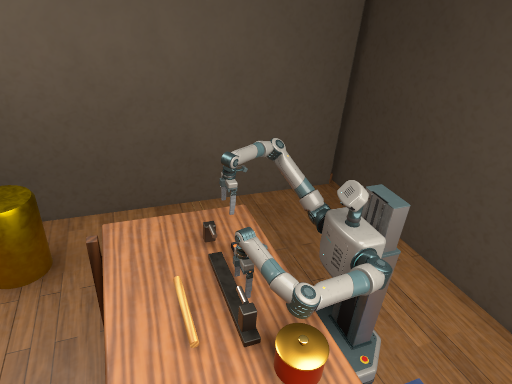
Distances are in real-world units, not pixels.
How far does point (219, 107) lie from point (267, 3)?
98.1 centimetres

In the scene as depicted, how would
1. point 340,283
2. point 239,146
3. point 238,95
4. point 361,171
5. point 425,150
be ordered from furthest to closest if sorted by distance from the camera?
1. point 361,171
2. point 239,146
3. point 238,95
4. point 425,150
5. point 340,283

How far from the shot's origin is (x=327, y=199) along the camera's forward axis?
398.1 cm

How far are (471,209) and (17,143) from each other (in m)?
3.611

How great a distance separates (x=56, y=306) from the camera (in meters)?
2.432

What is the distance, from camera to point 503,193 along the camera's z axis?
2.441 m

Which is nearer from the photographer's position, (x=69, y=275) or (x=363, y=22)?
(x=69, y=275)

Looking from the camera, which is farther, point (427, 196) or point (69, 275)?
point (427, 196)

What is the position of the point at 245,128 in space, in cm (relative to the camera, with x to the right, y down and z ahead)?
(-10.5, -63.7, 354.3)

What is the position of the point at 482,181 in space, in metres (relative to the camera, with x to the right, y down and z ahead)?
(1.649, -0.076, 2.573)

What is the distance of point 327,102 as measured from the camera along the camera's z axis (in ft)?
12.284

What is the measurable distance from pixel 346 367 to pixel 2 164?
302.1 cm

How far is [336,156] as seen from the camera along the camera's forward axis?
13.991 feet

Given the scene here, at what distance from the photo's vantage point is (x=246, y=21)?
3.047 meters

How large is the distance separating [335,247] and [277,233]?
168.8 centimetres

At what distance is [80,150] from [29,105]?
1.653ft

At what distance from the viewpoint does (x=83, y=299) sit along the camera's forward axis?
8.207ft

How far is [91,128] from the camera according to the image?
9.885ft

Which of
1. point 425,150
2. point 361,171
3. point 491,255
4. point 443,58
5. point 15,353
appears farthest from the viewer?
point 361,171

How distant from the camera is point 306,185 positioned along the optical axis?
1877 millimetres

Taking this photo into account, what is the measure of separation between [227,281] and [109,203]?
223.2 cm

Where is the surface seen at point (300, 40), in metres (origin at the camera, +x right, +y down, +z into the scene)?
(0.416, -1.417, 3.305)
